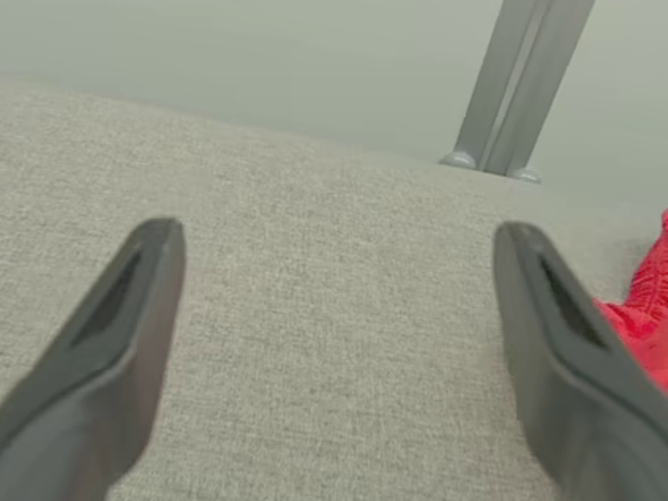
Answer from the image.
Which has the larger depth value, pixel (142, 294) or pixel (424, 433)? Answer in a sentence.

Between pixel (142, 294) and pixel (424, 433), the one lying at greater depth is pixel (424, 433).

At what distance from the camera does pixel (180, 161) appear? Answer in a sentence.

Seen from the camera, pixel (180, 161) lies at a depth of 38.6cm.

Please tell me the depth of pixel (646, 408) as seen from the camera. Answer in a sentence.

Looking through the camera, pixel (646, 408) is about 7.6cm away.

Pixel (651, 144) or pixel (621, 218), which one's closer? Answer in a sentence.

Pixel (621, 218) and pixel (651, 144) differ in depth, and the closer of them is pixel (621, 218).

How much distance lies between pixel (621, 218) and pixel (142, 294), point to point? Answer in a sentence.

As the crow flies, pixel (621, 218) to pixel (142, 294) is 40.6cm.

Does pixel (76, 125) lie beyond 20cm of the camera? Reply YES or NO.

YES

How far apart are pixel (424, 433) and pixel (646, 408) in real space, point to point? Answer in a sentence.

The direct distance between pixel (424, 433) and pixel (646, 408) works out to 19.8cm.

